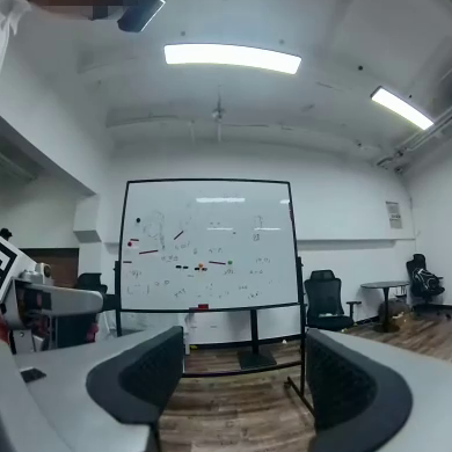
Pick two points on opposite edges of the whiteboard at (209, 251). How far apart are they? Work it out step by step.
Physical size ≈ 90.2 cm
Edges: (209, 180), (209, 308)
Apparent size = 308 − 180 = 128 px
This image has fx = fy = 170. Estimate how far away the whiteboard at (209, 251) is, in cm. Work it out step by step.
Depth = focal length × physical size / apparent size = 170 × 90.2 / 128 = 119.8 cm
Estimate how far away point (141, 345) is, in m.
0.064
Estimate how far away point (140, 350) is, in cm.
6.1
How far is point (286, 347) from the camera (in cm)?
222.4
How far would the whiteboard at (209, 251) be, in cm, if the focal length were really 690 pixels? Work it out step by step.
Depth = focal length × physical size / apparent size = 690 × 90.2 / 128 = 486.2 cm
